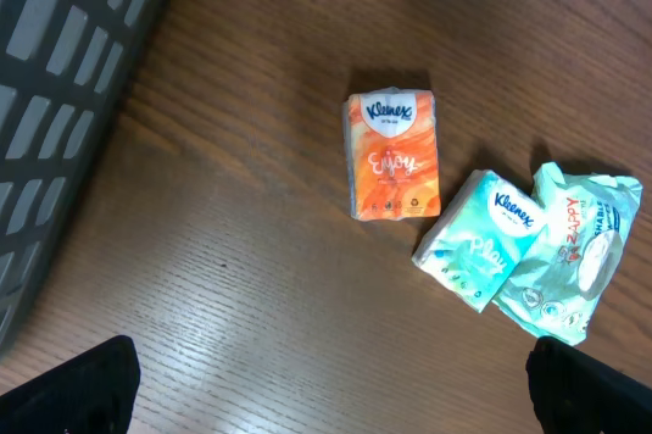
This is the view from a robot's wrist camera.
With respect to the gripper tips, the lateral displacement of the orange Kleenex pack at [388, 115] is 34 mm to the right.
The z-distance from the camera to the mint wipes pouch at [555, 285] is 247 mm.
The off-center distance of the mint wipes pouch at [555, 285] from the gripper centerline is 142 mm to the right.
The axial distance from the jaws to the orange Kleenex pack at [388, 115] is 162 mm.
Aiming the end effector at the orange Kleenex pack at [388, 115] requires, in the camera image, a move up.
